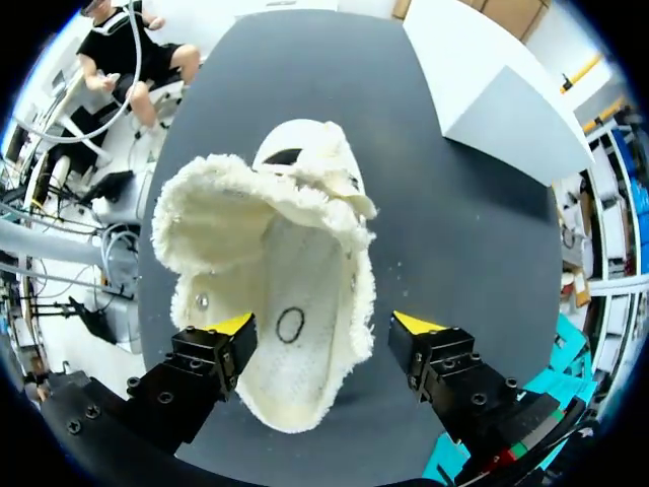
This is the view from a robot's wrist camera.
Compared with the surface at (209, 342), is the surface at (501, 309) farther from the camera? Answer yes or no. Yes
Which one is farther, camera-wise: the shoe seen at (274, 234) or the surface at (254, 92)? The surface at (254, 92) sits farther back.
